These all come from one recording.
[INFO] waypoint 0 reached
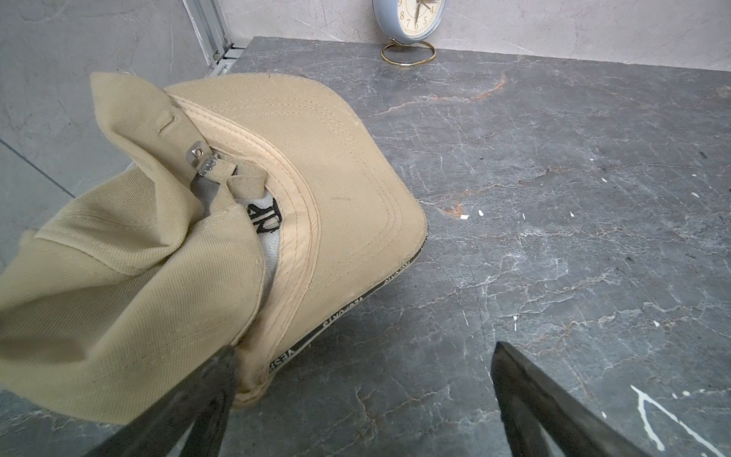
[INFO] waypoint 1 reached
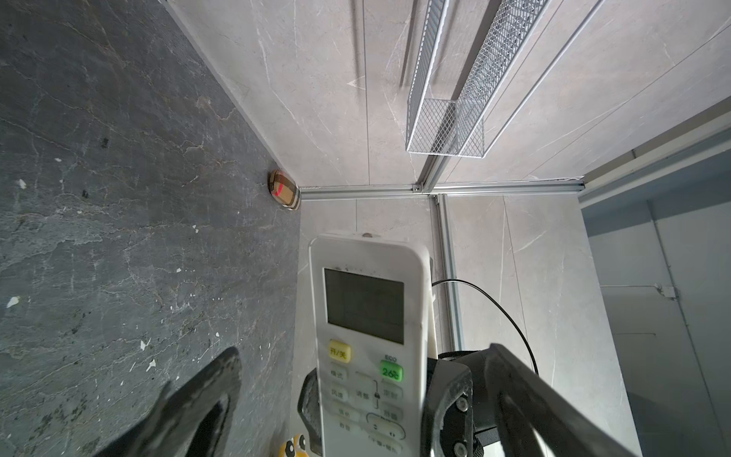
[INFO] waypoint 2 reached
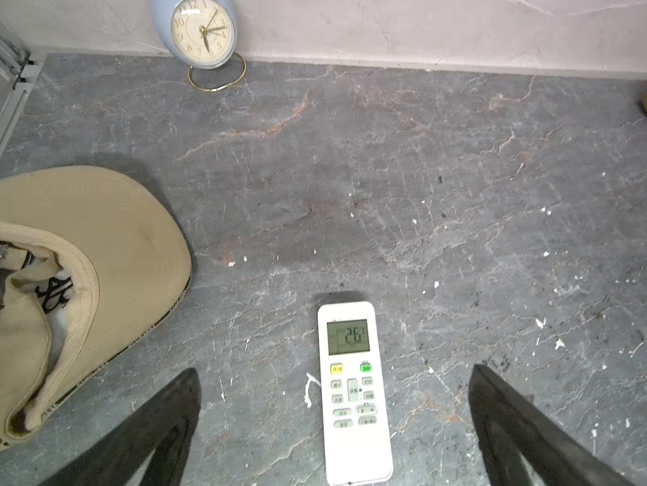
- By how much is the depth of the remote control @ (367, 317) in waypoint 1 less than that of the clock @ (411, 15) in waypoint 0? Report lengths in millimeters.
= 190
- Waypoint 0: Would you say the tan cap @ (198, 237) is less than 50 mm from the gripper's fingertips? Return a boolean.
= false
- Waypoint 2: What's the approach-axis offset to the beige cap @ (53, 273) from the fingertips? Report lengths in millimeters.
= 149
